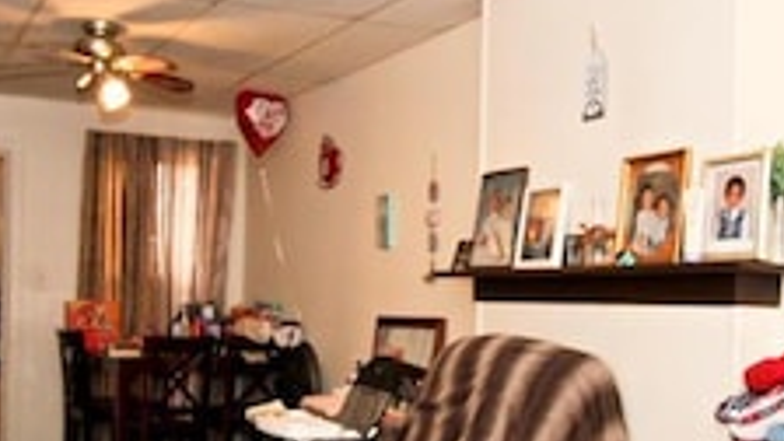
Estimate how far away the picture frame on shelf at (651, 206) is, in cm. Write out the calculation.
Edges: (656, 152), (652, 264)
Physical size ≈ 33.1 cm
Size in pixels = √((656 − 652)² + (264 − 152)²) = 112 px
Focal length ≈ 1000 px
Distance from the camera = focal length × physical size / size in pixels = 1000 × 33.1 / 112 = 295.5 cm
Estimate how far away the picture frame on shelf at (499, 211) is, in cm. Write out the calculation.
Edges: (506, 168), (490, 268)
Physical size ≈ 37.0 cm
Size in pixels = √((506 − 490)² + (268 − 168)²) = 101 px
Distance from the camera = focal length × physical size / size in pixels = 1000 × 37.0 / 101 = 366.3 cm
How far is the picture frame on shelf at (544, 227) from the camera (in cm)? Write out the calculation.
Edges: (543, 185), (540, 268)
Physical size ≈ 28.3 cm
Size in pixels = √((543 − 540)² + (268 − 185)²) = 83 px
Distance from the camera = focal length × physical size / size in pixels = 1000 × 28.3 / 83 = 341.0 cm
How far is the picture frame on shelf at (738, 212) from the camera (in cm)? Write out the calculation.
Edges: (735, 154), (733, 258)
Physical size ≈ 28.1 cm
Size in pixels = √((735 − 733)² + (258 − 154)²) = 104 px
Distance from the camera = focal length × physical size / size in pixels = 1000 × 28.1 / 104 = 270.2 cm
